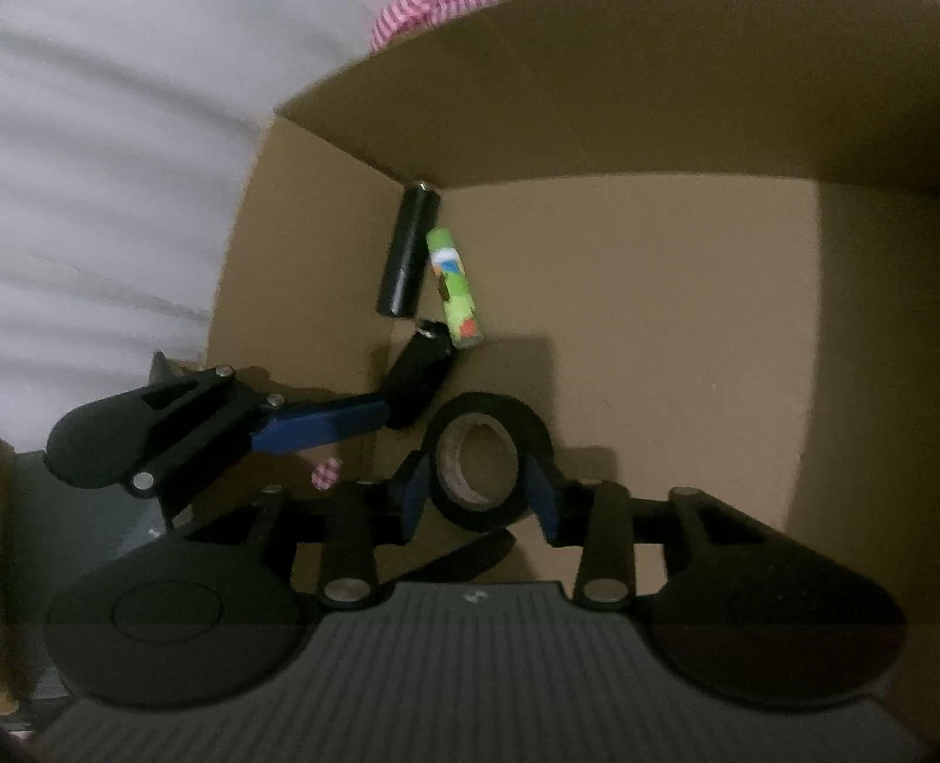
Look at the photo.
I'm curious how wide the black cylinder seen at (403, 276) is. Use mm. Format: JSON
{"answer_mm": 24}

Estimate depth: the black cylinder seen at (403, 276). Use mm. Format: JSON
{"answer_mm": 257}

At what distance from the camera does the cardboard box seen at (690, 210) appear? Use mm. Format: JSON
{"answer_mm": 188}

